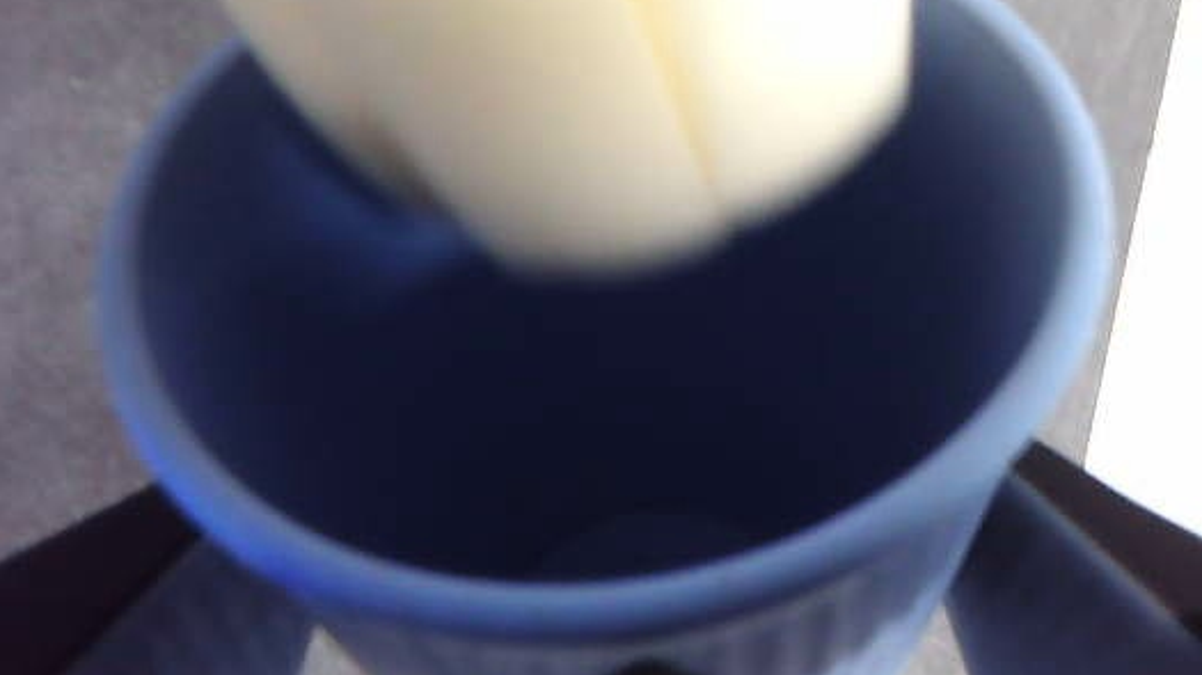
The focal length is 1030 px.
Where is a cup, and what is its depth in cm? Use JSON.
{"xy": [582, 511], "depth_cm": 16.3}
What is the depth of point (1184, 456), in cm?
68.1
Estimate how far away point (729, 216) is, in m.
0.103
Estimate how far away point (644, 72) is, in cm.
8.8
